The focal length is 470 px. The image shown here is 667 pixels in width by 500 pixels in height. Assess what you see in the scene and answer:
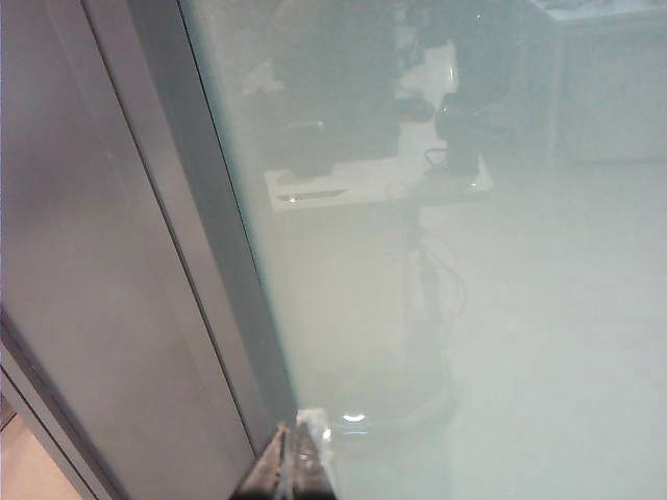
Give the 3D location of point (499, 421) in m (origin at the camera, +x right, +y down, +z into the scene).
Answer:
(0.169, 0.182, 0.502)

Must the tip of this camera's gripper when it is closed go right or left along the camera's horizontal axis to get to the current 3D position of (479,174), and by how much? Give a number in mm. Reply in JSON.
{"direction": "right", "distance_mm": 114}

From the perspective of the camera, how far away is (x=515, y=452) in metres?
0.527

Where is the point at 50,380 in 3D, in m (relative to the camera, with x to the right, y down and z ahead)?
(-0.305, 0.140, 0.503)

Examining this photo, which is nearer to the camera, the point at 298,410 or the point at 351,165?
the point at 351,165

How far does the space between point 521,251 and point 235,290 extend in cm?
23.9

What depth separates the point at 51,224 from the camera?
38.7cm

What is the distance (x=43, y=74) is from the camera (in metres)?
0.316

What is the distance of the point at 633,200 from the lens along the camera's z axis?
1.126ft

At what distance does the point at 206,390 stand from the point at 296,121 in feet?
0.928

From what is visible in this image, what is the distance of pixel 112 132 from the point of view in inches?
12.74

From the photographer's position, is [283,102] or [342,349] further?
[342,349]

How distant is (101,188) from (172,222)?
2.37 inches

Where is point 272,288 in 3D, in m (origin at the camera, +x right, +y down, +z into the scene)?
(-0.065, 0.038, 0.456)

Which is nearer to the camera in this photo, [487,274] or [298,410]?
[487,274]

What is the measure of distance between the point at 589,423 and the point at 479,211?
0.272 meters

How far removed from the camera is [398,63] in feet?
1.059

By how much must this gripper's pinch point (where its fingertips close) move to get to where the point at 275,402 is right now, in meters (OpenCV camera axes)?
(-0.058, 0.124, 0.400)

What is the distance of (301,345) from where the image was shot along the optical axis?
49.2 centimetres

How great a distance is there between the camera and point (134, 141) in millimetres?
324

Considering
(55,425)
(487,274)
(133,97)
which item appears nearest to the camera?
(133,97)

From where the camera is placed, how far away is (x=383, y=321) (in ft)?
1.492

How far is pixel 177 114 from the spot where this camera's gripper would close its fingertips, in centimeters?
27.8

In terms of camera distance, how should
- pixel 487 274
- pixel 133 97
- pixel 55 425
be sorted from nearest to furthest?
1. pixel 133 97
2. pixel 487 274
3. pixel 55 425

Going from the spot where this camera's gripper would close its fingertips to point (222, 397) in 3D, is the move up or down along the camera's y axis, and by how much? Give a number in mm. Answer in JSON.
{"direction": "down", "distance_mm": 111}

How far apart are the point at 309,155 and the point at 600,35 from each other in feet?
0.689

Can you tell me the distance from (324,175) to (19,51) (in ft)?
0.726
